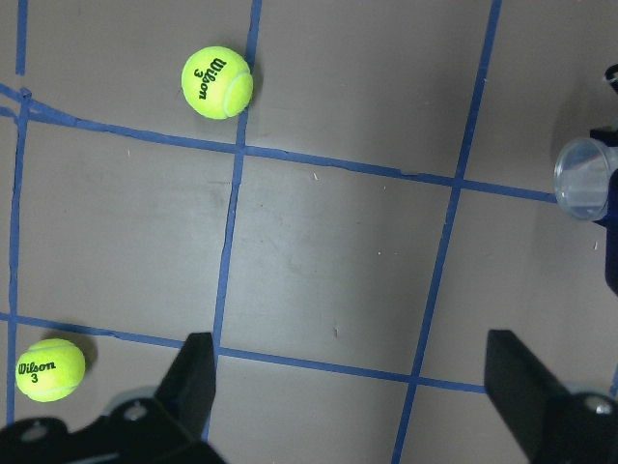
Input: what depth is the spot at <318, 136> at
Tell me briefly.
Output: 0.487 m or so.
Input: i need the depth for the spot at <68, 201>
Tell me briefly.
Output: I'd say 0.502 m.
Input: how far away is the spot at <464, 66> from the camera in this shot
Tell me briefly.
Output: The camera is 0.472 m from the spot at <464, 66>.
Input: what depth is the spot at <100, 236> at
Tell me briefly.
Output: That's 0.510 m.
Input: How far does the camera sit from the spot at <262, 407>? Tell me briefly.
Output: Around 0.552 m.
